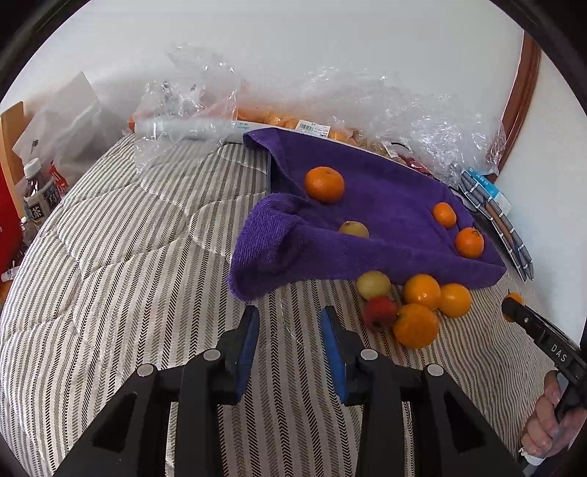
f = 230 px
Estimate the camera's range to the spot at pixel column 466, row 152.
1) 12.2 inches
2) 6.8 inches

1)

does the spot at pixel column 252, row 414 exceed 2 inches in distance from the camera
1) No
2) Yes

2)

How far is it from the spot at pixel column 196, row 175 over to the spot at pixel column 434, row 244?
1) 11.5 inches
2) 24.3 inches
3) 108.6 inches
4) 51.3 inches

1)

